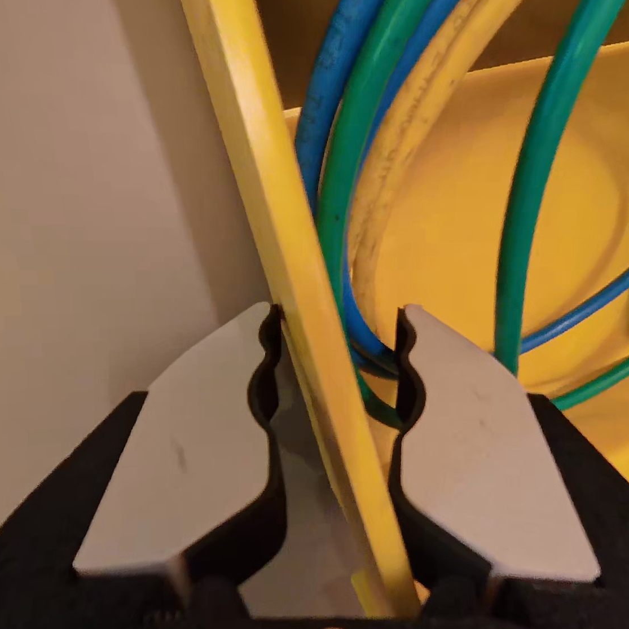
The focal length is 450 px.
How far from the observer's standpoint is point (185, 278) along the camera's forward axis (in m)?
0.16

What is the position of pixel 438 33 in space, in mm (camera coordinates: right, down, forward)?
(23, -50, 85)

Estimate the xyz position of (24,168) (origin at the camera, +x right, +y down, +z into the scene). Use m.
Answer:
(-0.089, -0.044, 0.150)

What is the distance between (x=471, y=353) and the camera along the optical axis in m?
0.10

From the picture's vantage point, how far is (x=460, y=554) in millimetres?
61

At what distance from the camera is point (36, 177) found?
151 millimetres

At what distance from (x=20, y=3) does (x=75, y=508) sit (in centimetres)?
14.9

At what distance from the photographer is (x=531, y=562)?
0.06 m

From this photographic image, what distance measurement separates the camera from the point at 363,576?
0.14m

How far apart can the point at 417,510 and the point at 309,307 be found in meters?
0.04

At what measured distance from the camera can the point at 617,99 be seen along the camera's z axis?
0.605ft

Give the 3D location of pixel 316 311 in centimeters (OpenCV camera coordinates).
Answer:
(0.1, 0.0, 8.3)

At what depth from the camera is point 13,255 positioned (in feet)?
0.50

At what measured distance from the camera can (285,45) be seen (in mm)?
119
